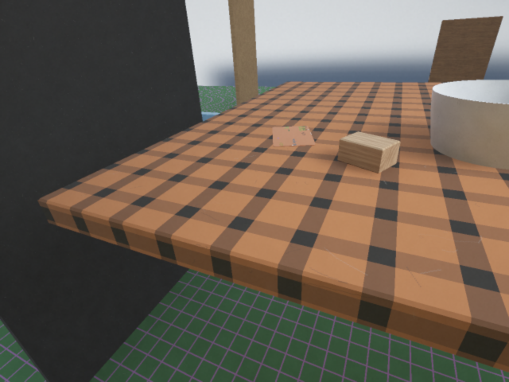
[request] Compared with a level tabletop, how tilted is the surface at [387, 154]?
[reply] 90°.
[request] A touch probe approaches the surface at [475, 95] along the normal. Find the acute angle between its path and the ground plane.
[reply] 9°.
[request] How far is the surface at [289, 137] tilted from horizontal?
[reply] 0°.
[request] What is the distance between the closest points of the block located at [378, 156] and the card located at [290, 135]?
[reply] 5.1 cm.
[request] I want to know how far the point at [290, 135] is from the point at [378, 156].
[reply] 14.9 cm.
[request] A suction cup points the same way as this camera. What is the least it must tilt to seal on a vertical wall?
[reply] 29°.
